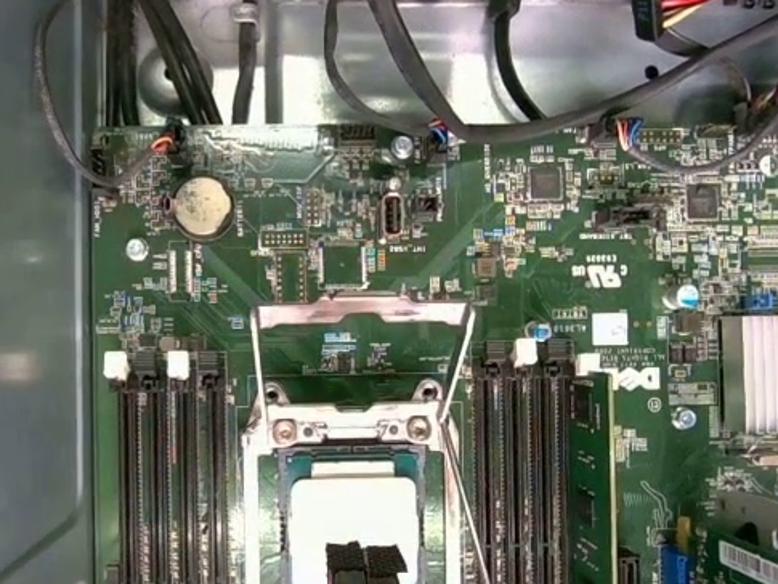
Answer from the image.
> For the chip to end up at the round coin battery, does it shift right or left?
Left.
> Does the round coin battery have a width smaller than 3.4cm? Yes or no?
Yes.
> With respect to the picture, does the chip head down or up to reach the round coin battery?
Up.
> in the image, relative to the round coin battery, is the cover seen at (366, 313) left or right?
Right.
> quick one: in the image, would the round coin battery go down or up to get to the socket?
Down.
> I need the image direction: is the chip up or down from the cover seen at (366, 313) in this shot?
Down.
